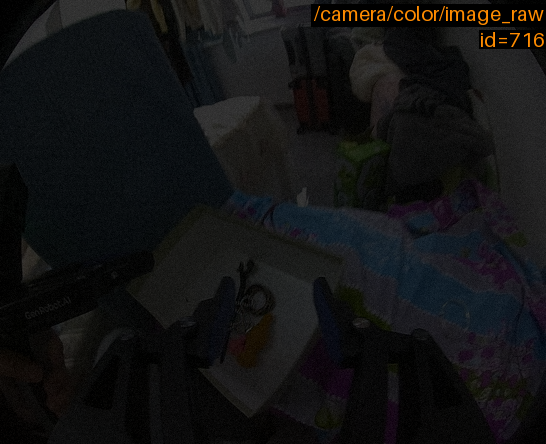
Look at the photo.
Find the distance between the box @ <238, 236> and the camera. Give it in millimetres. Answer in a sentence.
The box @ <238, 236> is at a depth of 309 millimeters.
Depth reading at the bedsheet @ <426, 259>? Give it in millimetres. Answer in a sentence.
The bedsheet @ <426, 259> has a depth from the camera of 263 millimeters.
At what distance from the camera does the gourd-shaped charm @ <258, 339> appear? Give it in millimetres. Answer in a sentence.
The camera is separated from the gourd-shaped charm @ <258, 339> by 246 millimeters.
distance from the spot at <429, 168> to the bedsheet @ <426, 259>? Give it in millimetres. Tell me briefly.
Straight-line distance, the spot at <429, 168> to the bedsheet @ <426, 259>: 307 millimeters.
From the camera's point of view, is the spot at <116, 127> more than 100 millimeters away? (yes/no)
yes
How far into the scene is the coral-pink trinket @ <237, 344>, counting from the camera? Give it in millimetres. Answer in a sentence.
The camera is separated from the coral-pink trinket @ <237, 344> by 256 millimeters.
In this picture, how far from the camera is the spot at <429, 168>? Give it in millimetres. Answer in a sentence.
The picture puts the spot at <429, 168> at a depth of 417 millimeters.
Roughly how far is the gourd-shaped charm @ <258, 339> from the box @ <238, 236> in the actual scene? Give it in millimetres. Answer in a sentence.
The distance from the gourd-shaped charm @ <258, 339> to the box @ <238, 236> is 151 millimeters.
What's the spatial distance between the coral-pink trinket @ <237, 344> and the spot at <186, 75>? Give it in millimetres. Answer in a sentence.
The real-world distance between the coral-pink trinket @ <237, 344> and the spot at <186, 75> is approximately 1703 millimeters.
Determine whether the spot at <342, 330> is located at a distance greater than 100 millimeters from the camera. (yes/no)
no
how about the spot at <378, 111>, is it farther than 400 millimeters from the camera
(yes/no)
yes
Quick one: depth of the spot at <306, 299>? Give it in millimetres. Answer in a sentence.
The z-distance from the camera to the spot at <306, 299> is 286 millimeters.
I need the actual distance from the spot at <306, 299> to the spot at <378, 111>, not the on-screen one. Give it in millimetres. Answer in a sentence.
The straight-line distance between the spot at <306, 299> and the spot at <378, 111> is 875 millimeters.
